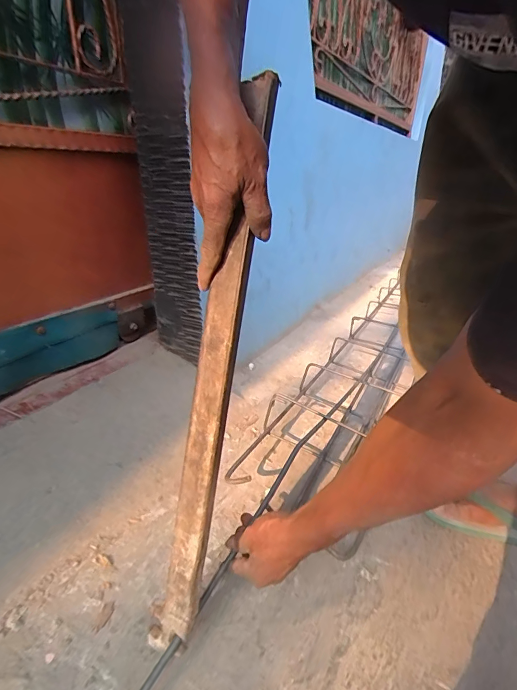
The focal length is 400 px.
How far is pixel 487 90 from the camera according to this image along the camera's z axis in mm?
383

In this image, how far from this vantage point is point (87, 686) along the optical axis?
43.0 centimetres

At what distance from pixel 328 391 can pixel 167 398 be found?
0.42 meters

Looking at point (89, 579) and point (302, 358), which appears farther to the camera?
point (302, 358)

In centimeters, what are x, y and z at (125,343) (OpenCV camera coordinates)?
(-34.8, -0.3, 103.5)

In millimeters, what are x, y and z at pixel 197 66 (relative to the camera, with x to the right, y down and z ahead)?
(-53, -240, 342)

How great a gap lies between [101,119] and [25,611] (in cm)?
94.9

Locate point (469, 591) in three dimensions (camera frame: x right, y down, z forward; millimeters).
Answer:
(291, 340, 545)

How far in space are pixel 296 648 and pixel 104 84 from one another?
1.12 meters

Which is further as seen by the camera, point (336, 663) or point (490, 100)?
point (336, 663)

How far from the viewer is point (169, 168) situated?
842 mm

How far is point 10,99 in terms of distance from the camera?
73.7 cm

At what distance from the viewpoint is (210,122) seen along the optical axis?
0.33 m

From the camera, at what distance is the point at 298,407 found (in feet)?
3.13

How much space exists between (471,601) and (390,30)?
8.490 feet

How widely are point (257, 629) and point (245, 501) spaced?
20.5 centimetres

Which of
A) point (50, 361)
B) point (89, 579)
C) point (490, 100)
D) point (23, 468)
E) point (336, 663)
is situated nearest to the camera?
point (490, 100)

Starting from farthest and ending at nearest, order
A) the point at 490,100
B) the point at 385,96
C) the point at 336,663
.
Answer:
the point at 385,96 > the point at 336,663 > the point at 490,100

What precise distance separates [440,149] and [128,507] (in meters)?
0.67

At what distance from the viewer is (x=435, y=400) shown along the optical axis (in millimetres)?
285

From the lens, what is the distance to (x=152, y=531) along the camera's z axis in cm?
61.8

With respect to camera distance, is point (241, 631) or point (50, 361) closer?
point (241, 631)

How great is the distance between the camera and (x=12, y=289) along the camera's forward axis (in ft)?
3.61
